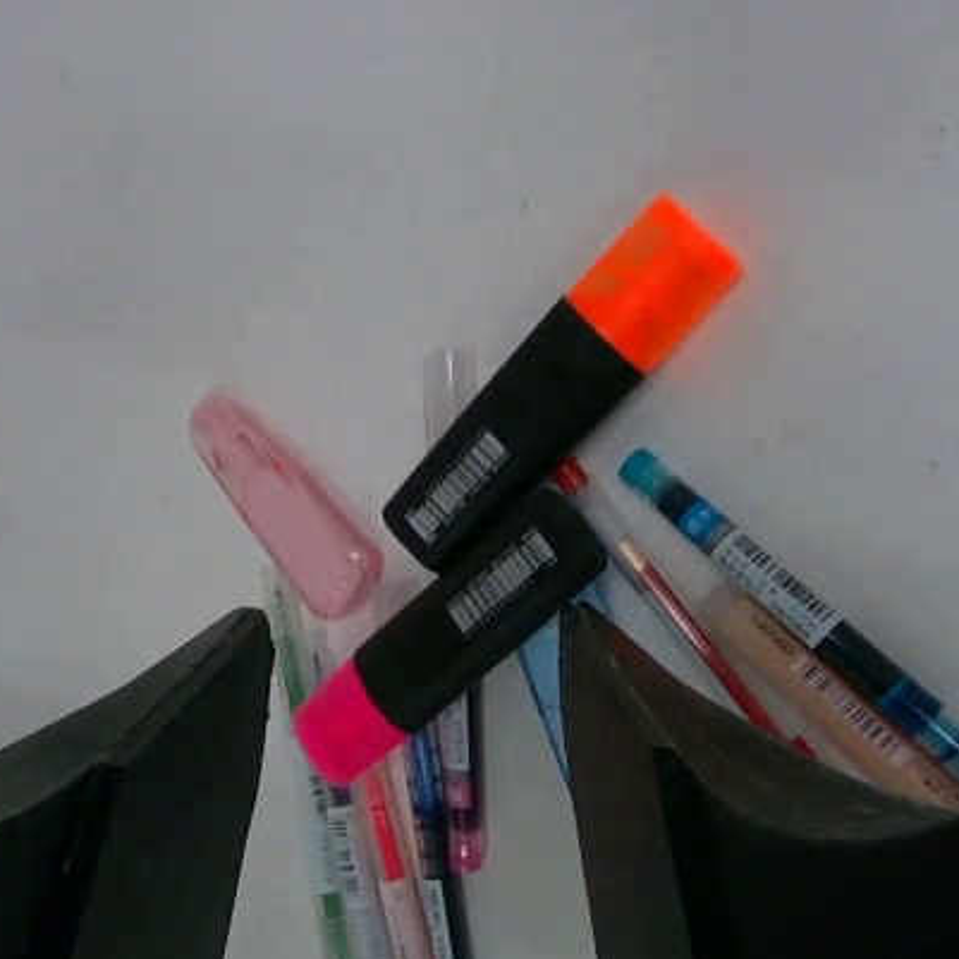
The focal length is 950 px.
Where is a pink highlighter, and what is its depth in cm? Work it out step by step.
Location: (316, 544)
Edges: (250, 527), (317, 473)
Size in pixels = sqrt((317 - 250)^2 + (527 - 473)^2) = 86 px
True size: about 2.6 cm
Distance from the camera = focal length * true size / size in pixels = 950 * 2.6 / 86 = 28.7 cm
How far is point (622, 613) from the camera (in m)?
0.233
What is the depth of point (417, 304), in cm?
26.4
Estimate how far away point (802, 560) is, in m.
0.209
